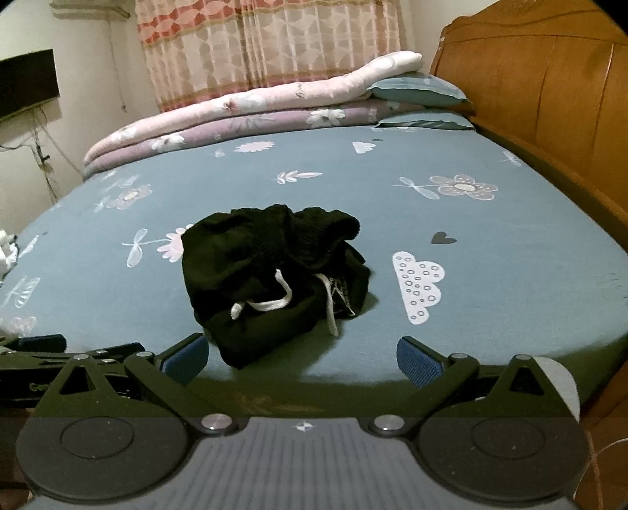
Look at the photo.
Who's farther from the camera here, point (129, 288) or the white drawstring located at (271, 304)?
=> point (129, 288)
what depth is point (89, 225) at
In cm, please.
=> 66.5 cm
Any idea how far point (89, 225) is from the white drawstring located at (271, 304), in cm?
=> 72.1 cm
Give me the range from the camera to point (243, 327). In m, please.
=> 0.270 m
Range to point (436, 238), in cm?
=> 41.9 cm
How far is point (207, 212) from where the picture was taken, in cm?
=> 58.4 cm
